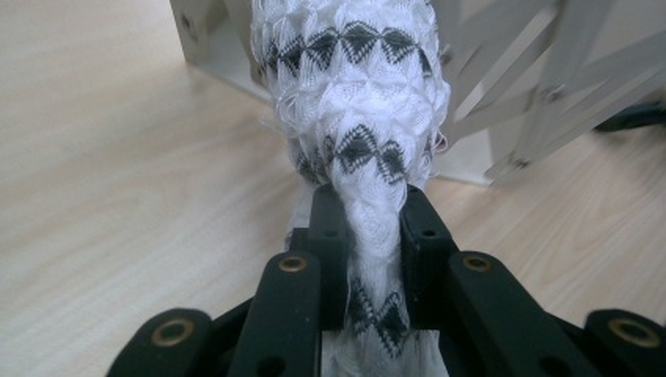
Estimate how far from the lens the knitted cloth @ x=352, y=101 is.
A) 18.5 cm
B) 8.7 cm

B) 8.7 cm

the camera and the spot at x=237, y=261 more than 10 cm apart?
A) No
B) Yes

B) Yes

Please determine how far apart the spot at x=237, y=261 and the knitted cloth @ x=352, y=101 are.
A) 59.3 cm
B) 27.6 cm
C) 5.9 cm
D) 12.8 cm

D) 12.8 cm

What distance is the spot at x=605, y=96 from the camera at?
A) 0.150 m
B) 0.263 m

A) 0.150 m

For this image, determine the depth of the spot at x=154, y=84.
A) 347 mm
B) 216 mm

B) 216 mm

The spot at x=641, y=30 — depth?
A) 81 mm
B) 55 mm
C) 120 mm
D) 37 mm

C) 120 mm

